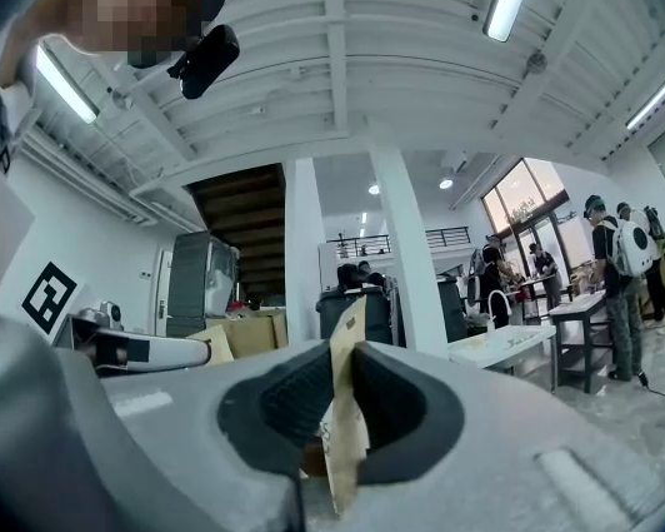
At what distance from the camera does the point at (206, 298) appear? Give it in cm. 156.3 cm.
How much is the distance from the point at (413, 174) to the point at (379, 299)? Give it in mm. 5615 mm.
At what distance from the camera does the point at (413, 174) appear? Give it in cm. 546.8 cm.
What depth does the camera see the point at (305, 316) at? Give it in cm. 159.1 cm.
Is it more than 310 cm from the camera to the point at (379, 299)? No.
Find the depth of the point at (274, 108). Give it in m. 1.342 m.
